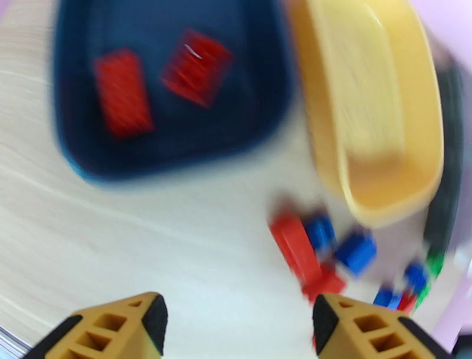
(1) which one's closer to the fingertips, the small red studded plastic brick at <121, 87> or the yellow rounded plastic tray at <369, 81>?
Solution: small red studded plastic brick
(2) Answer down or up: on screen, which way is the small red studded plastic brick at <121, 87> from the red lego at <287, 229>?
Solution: up
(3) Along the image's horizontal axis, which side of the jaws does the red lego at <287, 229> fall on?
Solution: right
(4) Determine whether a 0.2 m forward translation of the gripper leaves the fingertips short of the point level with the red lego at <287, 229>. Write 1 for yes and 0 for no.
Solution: 0
